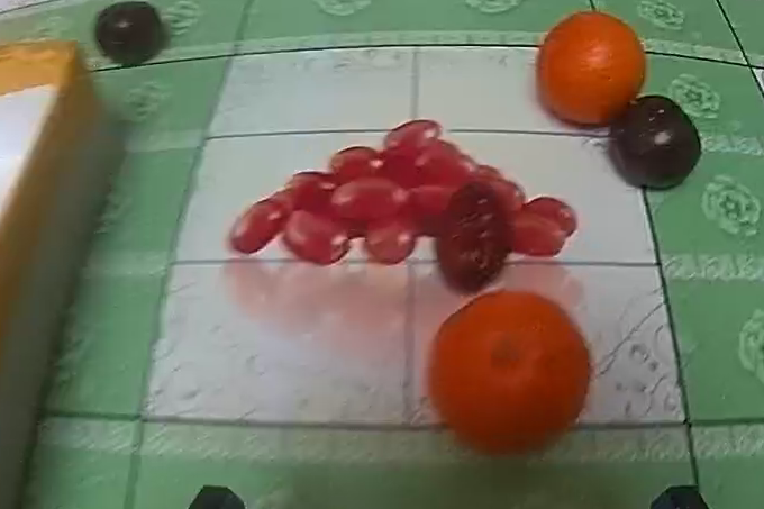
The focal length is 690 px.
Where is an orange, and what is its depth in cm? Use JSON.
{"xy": [508, 364], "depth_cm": 13.8}
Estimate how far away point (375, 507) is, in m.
0.149
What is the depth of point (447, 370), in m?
0.143
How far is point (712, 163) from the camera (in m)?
0.204
